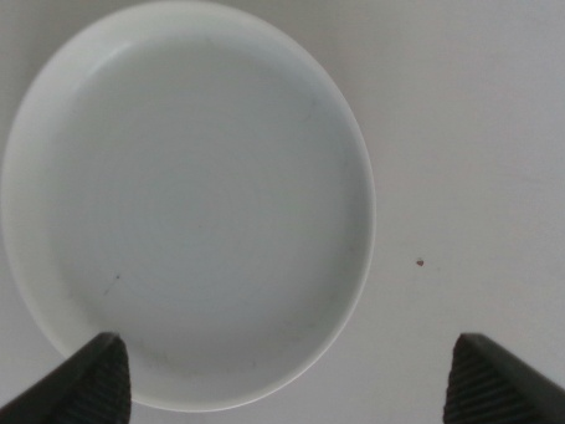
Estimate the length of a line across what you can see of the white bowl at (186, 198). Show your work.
Real size: about 17.3 cm
Edge pixels: (25, 97), (352, 310)
Size in the image = sqrt((352 - 25)^2 + (310 - 97)^2) = 390 px
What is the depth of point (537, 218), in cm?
25.3
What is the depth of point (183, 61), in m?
0.269
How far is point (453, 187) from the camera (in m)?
0.260
